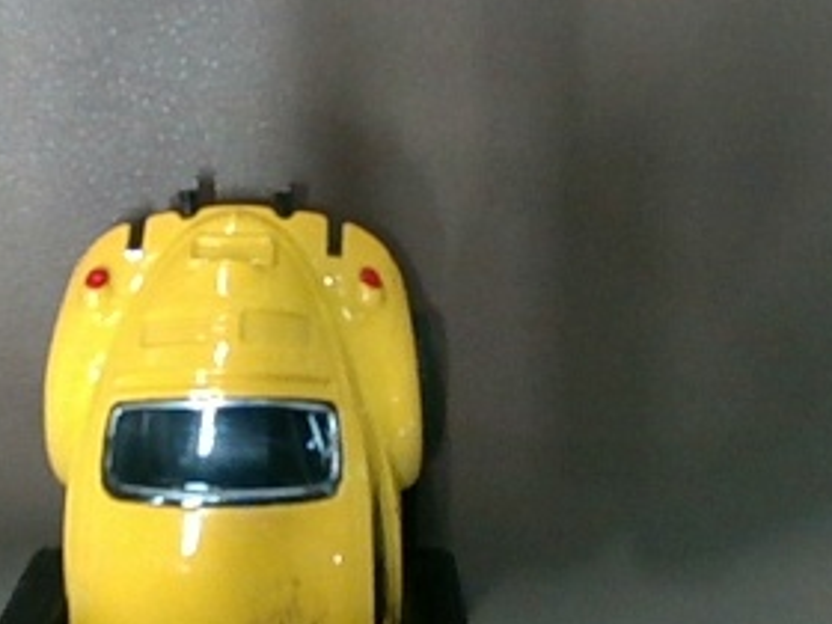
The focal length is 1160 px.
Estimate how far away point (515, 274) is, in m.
0.150
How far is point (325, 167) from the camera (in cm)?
14.7
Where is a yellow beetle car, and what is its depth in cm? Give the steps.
Position in the image: (233, 387)
Edges: (63, 534), (399, 534)
Span in the image = 399 - 63 = 336 px
Actual span ≈ 3.9 cm
Depth = focal length × actual span / span in the image = 1160 × 3.9 / 336 = 13.5 cm
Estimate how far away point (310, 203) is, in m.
0.148
